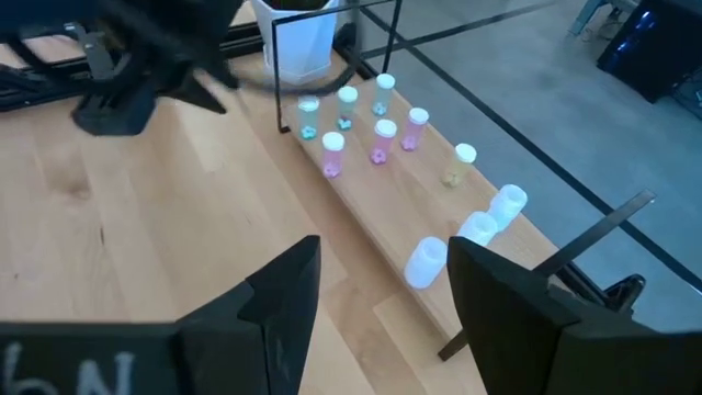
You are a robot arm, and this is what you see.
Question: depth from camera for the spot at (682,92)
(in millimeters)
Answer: approx. 2347 mm

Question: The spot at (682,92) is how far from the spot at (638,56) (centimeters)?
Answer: approx. 37.8 cm

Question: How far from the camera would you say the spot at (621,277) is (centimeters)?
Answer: approx. 147.3 cm

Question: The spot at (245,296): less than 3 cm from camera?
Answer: nope

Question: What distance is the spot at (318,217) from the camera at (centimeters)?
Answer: approx. 48.8 cm

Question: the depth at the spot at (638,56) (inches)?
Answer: approx. 92.5 in

